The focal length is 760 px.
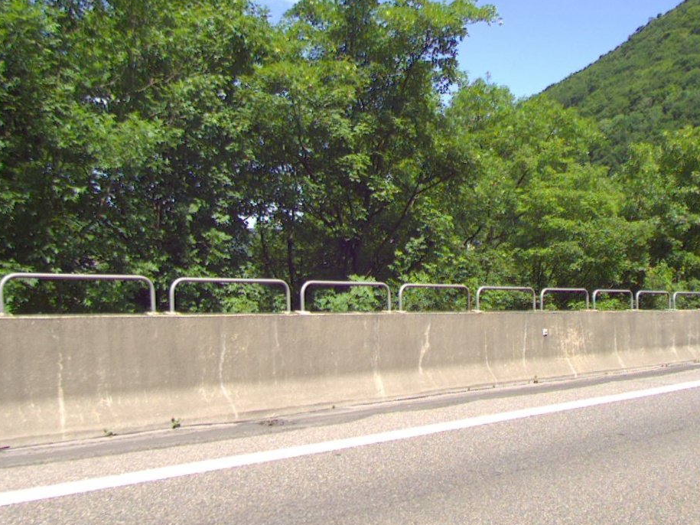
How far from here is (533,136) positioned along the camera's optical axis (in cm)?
2979

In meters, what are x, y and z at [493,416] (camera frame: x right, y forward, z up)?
(1.72, 9.15, -1.79)

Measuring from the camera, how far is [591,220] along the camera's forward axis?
31993 mm

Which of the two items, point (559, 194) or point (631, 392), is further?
point (559, 194)

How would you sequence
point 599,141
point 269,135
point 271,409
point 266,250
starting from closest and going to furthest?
point 271,409
point 269,135
point 266,250
point 599,141

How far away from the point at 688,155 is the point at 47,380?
3074 centimetres

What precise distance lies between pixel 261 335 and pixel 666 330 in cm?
1113

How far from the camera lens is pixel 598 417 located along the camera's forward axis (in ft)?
30.7

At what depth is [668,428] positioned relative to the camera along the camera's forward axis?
8.50 meters

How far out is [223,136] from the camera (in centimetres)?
1655

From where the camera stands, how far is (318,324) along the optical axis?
9799 millimetres

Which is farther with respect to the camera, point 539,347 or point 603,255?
point 603,255

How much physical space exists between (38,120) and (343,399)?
6.86 meters

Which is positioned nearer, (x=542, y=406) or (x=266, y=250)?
(x=542, y=406)

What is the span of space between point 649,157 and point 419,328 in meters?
26.2

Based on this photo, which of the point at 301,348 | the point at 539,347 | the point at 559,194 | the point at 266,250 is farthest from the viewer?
the point at 559,194

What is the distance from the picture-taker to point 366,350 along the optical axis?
1037cm

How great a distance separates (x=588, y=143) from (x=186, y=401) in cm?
2332

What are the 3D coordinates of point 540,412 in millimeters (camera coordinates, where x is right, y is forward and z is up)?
(2397, 9664, -1821)

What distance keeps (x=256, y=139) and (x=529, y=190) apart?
36.5 feet

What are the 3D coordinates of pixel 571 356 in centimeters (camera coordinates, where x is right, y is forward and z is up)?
(401, 1398, -165)

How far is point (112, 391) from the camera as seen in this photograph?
7724 mm

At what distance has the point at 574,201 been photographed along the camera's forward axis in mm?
27764
